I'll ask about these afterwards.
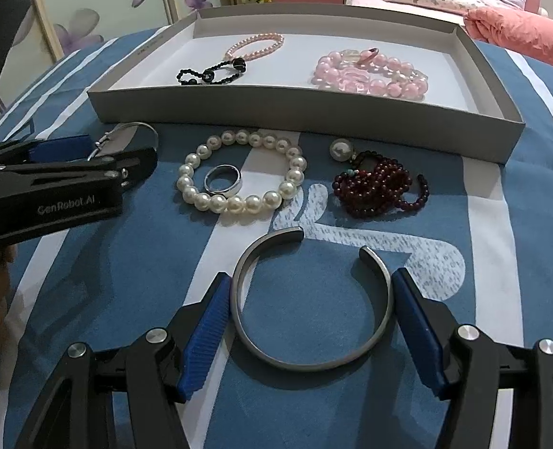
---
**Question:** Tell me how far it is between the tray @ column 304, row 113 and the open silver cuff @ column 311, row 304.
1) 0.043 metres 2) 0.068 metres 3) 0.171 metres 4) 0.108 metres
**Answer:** 4

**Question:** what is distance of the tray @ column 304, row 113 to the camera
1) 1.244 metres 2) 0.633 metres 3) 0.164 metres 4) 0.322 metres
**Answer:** 3

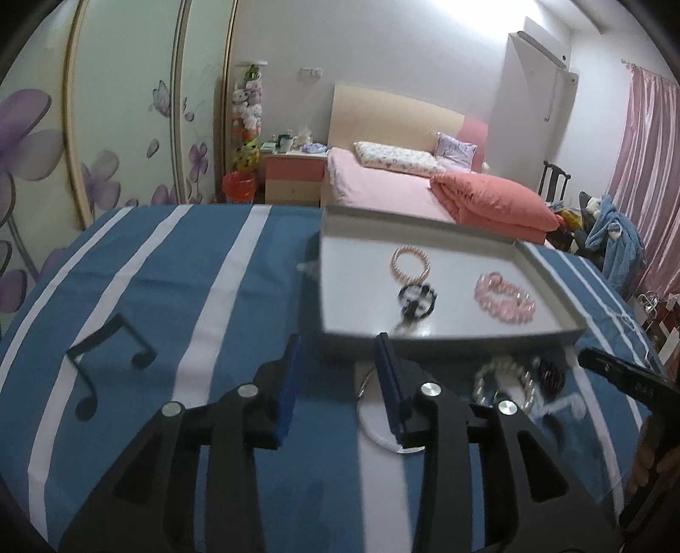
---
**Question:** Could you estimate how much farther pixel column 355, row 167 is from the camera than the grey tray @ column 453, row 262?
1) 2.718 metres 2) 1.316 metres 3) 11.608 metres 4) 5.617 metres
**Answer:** 2

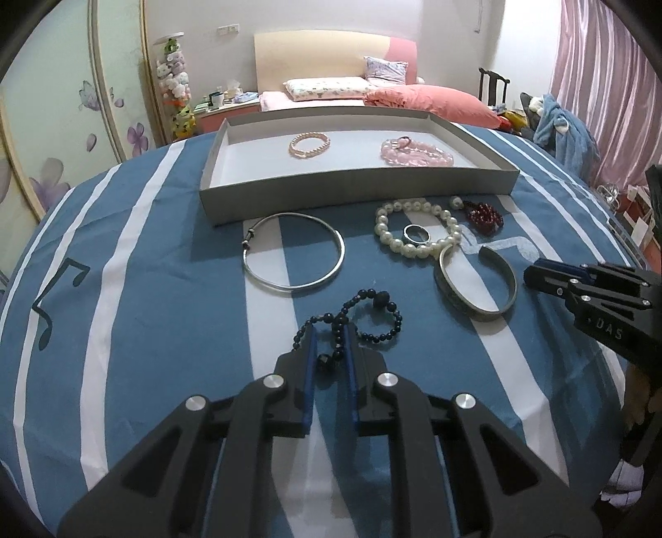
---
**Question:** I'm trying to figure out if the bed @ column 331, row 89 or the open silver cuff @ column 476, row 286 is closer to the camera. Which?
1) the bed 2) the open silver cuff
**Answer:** 2

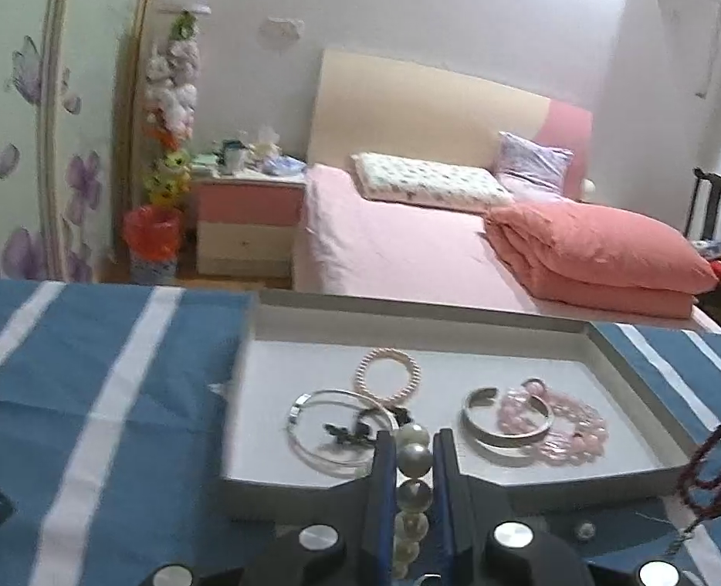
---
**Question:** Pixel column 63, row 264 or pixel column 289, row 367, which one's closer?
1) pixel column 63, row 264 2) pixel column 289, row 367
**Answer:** 2

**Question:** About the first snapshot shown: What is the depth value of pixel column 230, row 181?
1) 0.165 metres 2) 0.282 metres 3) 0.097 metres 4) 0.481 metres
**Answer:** 1

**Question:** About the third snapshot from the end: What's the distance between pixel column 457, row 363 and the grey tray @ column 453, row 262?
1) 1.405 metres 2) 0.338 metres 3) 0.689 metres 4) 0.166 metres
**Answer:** 4

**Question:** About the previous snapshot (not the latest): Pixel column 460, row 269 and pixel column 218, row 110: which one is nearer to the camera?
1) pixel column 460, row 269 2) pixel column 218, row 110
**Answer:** 1

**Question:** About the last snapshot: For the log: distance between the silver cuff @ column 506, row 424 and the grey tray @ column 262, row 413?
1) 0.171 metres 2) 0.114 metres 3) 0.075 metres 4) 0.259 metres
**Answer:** 1

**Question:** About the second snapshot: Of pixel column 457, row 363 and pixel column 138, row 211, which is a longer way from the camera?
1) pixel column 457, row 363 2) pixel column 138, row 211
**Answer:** 2

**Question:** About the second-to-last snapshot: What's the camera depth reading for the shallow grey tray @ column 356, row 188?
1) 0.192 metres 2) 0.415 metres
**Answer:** 1

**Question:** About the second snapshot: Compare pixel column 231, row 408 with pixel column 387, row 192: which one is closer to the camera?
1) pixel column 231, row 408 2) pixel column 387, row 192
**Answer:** 1

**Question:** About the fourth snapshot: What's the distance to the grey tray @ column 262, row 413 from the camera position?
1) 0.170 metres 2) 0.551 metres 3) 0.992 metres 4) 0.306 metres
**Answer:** 4

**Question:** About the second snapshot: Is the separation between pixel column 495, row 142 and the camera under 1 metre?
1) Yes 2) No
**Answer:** 2

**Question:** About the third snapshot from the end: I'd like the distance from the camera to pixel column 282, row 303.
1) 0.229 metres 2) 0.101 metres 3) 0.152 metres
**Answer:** 1

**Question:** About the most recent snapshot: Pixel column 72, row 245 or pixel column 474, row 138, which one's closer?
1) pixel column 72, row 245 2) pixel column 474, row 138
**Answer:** 1

